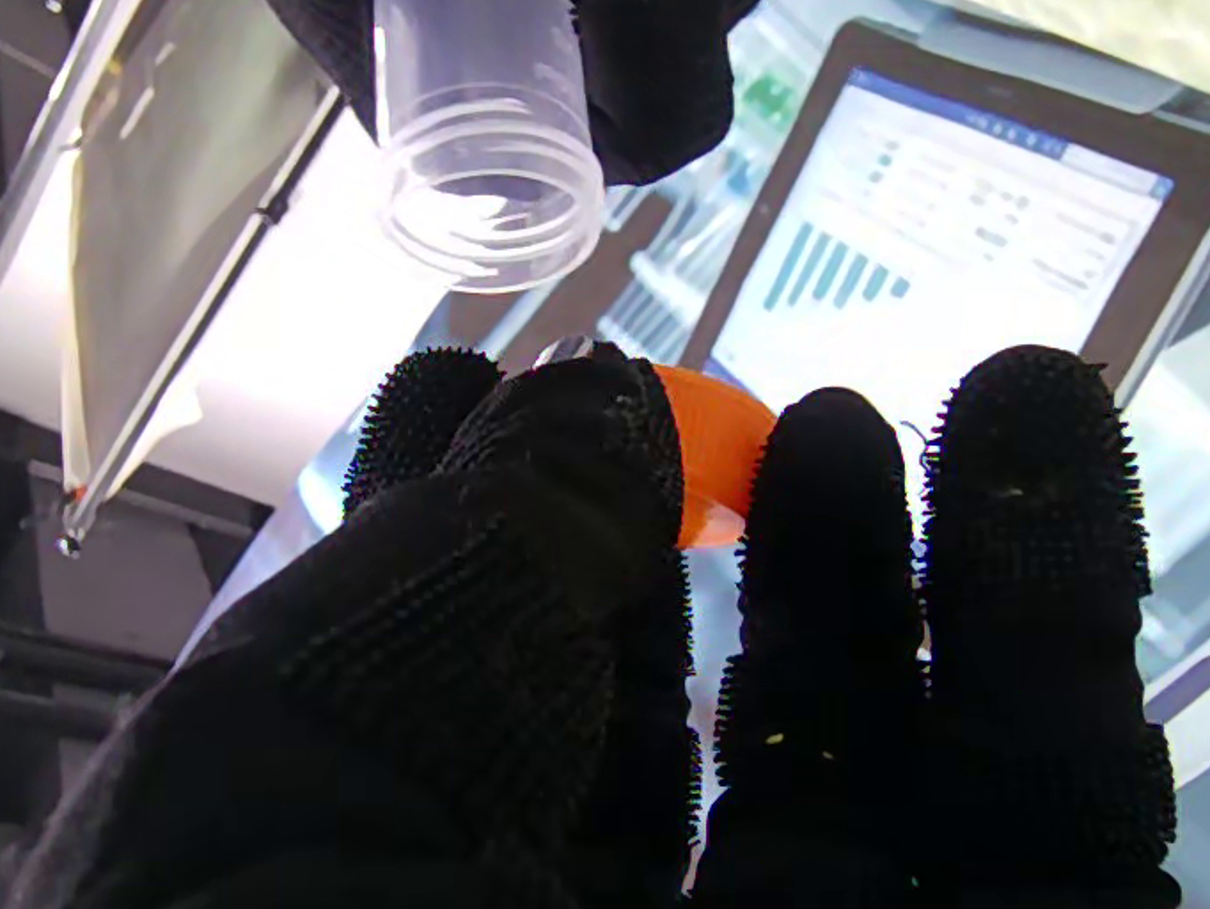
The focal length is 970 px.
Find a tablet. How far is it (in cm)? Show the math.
Location: (985, 215)
Edge pixels: (928, 429), (1029, 82)
Span in the image = √((1029 - 928)² + (429 - 82)²) = 361 px
Real span ≈ 27.8 cm
Depth = focal length · real span / span in the image = 970 · 27.8 / 361 = 74.7 cm
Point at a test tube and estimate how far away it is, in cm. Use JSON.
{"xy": [488, 212], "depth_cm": 11.6}
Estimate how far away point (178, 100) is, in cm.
183.1
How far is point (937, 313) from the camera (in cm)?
73.5
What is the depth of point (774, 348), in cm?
83.2
